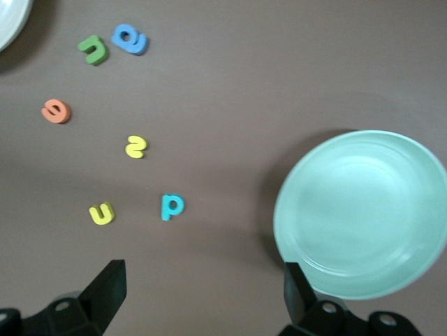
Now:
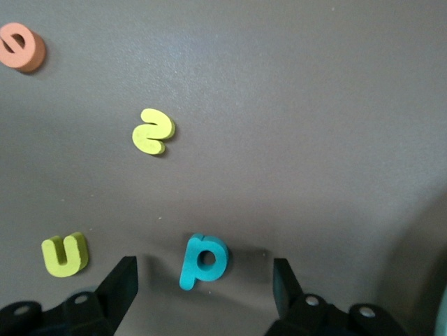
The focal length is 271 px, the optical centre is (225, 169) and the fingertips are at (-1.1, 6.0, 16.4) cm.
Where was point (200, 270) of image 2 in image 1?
[171, 210]
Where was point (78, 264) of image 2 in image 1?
[110, 217]
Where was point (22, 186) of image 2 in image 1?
[71, 182]
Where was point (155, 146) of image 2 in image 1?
[138, 154]
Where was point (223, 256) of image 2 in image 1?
[181, 202]
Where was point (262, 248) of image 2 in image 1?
[201, 195]
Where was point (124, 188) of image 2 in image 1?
[126, 176]
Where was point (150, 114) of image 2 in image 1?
[133, 138]
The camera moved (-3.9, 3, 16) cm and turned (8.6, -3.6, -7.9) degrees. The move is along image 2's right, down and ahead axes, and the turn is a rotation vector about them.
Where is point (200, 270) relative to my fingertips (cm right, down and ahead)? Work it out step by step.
In image 1: (171, 210)
Lens distortion: small
Corrected for the turn = (171, 210) rotated by (-8.6, 3.6, 7.9) degrees = (179, 245)
Disparity in y = 245 - 270 = -25 px
Pixels from centre = 245 - 169 = 76 px
Depth = (focal length · move down - pixels from centre · move ahead) / disparity = (271 · 3 - 76 · 16) / (-25) = (813 - 1216) / (-25) = -403 / (-25) = 16.1 cm
Right of the camera = (x - centre x) · depth / focal length = (200 - 225) · 16.1 / 271 = -1.5 cm
Down from the camera = (y - centre y) · depth / focal length = (270 - 169) · 16.1 / 271 = 6.0 cm
Offset = (right, down, depth) - fingertips = (-1.5, 6.0, 16.1) - (-1.1, 6.0, 16.4) = (-0.4, 0.0, -0.3) cm
Between the fingers? yes
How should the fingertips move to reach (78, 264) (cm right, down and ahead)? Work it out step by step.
In image 1: (110, 217)
Lens distortion: small
Corrected for the turn = (110, 217) rotated by (-8.6, 3.6, 7.9) degrees = (118, 243)
Disparity in x = 118 - 78 = 40 px
Pixels from centre = 118 - 225 = -107 px
Depth = (focal length · move right - pixels from centre · move ahead) / disparity = (271 · (-3.9) - (-107) · 16) / 40 = (-1056.9 - (-1712)) / 40 = 655.1 / 40 = 16.4 cm
Right of the camera = (x - centre x) · depth / focal length = (78 - 225) · 16.4 / 271 = -8.9 cm
Down from the camera = (y - centre y) · depth / focal length = (264 - 169) · 16.4 / 271 = 5.7 cm
Offset = (right, down, depth) - fingertips = (-8.9, 5.7, 16.4) - (-1.1, 6.0, 16.4) = (-7.8, -0.3, 0.0) cm
Between the fingers? no
